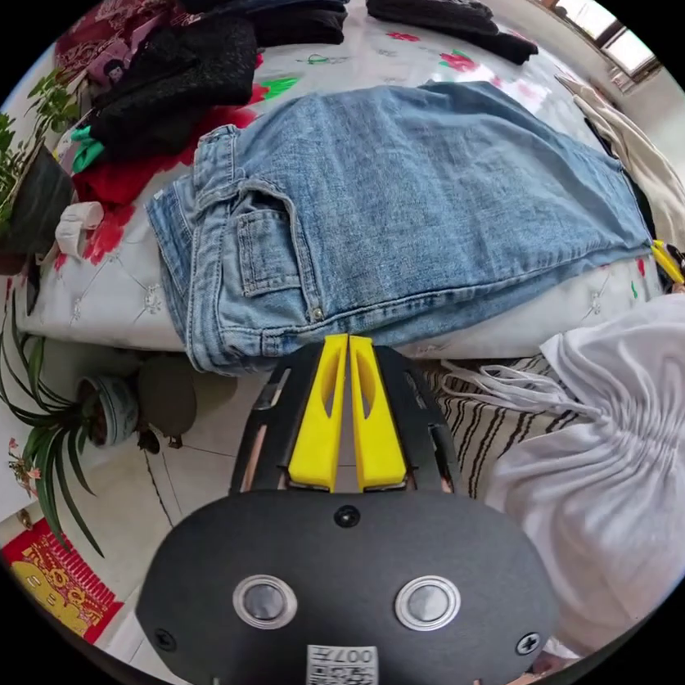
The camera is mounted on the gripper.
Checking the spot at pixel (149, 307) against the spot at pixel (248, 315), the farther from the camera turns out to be the spot at pixel (149, 307).
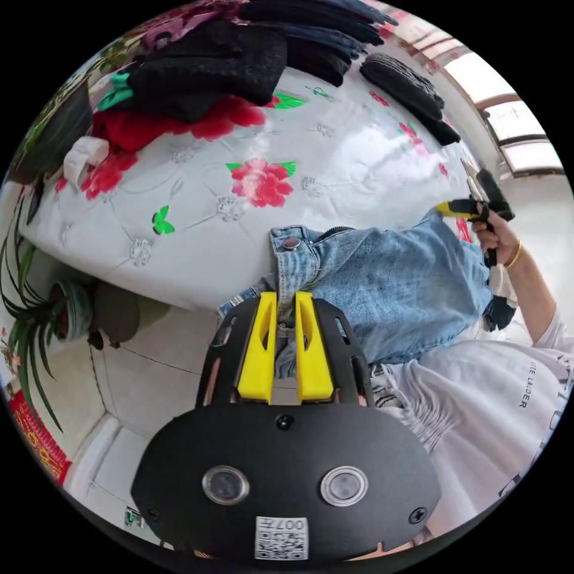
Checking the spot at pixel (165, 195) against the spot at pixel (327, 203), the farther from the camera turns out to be the spot at pixel (327, 203).
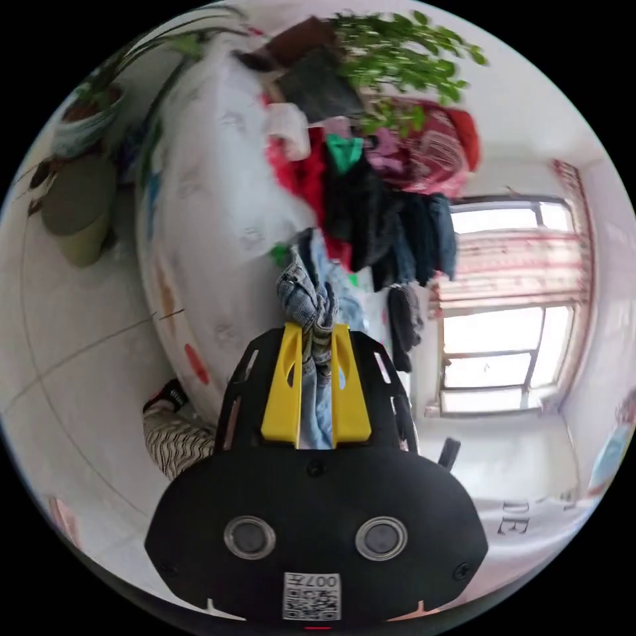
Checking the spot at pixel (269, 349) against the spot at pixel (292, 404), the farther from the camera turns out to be the spot at pixel (269, 349).
